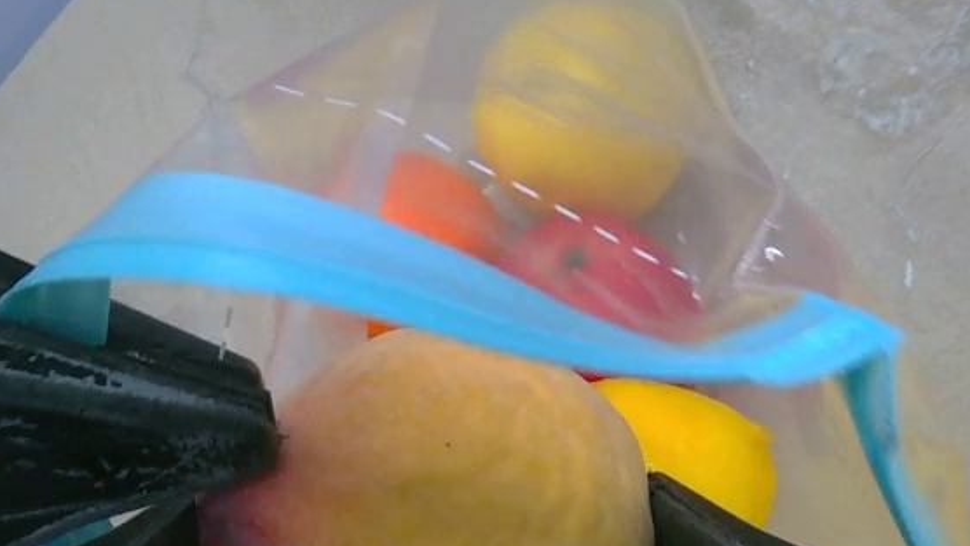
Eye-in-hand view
is the lemon at x=590, y=88 thinner than 160 millimeters across
Answer yes or no.
Answer:
yes
How far back from the lens is the lemon at x=590, y=88? Roughly is fine.
Answer:
304 millimeters
